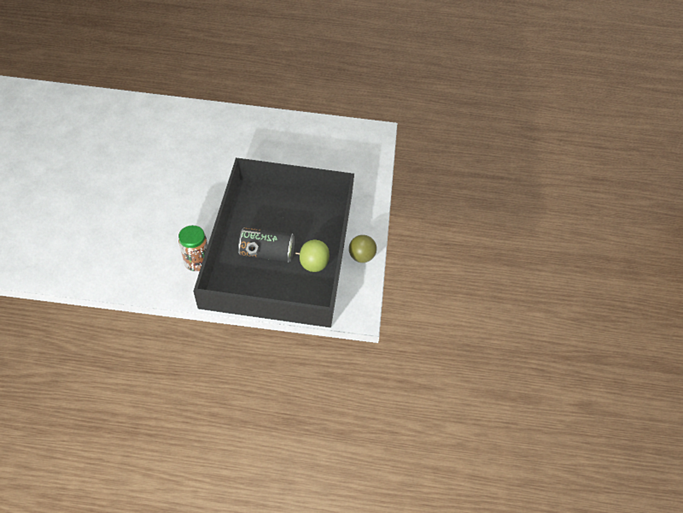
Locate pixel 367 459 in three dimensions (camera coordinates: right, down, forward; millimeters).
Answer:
(84, 653, 2010)

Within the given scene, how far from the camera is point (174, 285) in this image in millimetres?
1419

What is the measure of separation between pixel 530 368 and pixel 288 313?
121.8cm

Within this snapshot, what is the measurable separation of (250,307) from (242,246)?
156mm

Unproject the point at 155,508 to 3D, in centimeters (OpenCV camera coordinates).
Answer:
(-56.2, 76.1, 188.7)

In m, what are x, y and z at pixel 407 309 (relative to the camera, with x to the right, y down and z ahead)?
(0.249, 0.198, 2.348)

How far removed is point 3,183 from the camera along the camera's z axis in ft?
5.134

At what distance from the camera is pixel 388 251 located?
249.9cm

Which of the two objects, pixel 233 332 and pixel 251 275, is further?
pixel 233 332

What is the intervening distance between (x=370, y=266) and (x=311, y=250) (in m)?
0.159

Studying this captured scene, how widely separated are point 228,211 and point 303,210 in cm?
18.6

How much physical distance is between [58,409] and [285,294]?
3.612 ft

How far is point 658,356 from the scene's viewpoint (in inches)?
90.24

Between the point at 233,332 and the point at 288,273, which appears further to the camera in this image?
the point at 233,332

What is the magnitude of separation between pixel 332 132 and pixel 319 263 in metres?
0.490

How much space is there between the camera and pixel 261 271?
4.761 feet

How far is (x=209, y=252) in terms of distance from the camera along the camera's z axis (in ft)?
4.575

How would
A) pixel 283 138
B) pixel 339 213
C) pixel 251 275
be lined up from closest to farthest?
pixel 251 275
pixel 339 213
pixel 283 138

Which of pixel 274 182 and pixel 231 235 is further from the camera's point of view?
pixel 274 182

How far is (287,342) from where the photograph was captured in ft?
7.342

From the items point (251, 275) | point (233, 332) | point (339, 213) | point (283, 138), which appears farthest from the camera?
point (233, 332)

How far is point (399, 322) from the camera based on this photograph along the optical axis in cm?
231.2

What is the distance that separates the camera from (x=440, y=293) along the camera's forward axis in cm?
239.7
